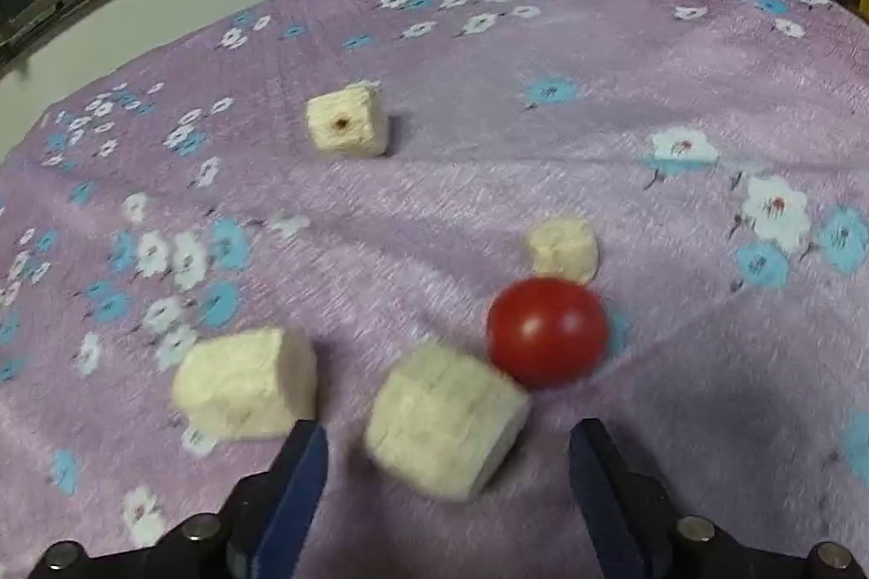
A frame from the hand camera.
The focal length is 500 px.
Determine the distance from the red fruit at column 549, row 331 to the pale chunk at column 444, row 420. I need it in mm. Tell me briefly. About 32mm apart.
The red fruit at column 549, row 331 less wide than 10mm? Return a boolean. false
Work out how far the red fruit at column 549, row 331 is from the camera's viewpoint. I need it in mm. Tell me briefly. Estimated at 112mm.
